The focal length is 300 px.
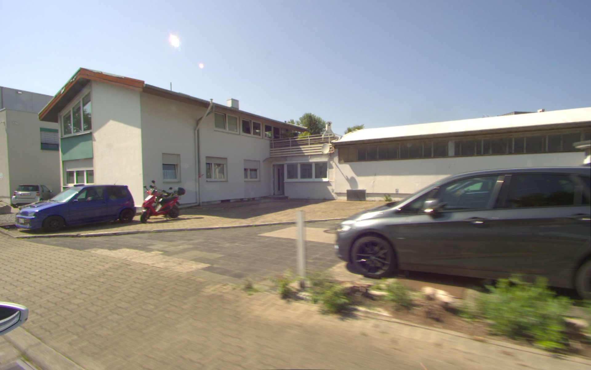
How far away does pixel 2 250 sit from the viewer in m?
6.82

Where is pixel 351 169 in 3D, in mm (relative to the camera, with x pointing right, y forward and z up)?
(3434, 18735, 1286)

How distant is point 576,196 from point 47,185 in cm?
3086

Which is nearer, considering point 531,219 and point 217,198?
point 531,219

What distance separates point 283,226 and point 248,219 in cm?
200

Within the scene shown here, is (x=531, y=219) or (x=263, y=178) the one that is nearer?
(x=531, y=219)

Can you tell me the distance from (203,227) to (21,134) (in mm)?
22226

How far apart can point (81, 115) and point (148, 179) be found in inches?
344

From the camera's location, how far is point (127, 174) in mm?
14288

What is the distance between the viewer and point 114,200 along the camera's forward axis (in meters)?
10.7

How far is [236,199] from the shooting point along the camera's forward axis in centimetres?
1930

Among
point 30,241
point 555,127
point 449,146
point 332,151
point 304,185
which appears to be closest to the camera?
point 30,241

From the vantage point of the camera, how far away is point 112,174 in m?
15.0

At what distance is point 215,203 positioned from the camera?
17.2 metres

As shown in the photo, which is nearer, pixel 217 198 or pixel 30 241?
pixel 30 241

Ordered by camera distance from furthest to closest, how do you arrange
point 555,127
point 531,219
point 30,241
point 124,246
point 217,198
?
point 217,198
point 555,127
point 30,241
point 124,246
point 531,219

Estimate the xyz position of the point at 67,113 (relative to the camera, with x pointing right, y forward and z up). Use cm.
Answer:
(-1328, 1757, 431)

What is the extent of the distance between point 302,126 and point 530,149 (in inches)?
589

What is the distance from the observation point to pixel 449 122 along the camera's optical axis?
1861 centimetres

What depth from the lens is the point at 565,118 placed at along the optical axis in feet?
46.3

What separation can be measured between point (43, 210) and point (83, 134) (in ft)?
29.2

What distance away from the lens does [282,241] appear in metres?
7.22

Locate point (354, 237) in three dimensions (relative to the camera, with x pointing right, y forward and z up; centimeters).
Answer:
(91, 468, -70)
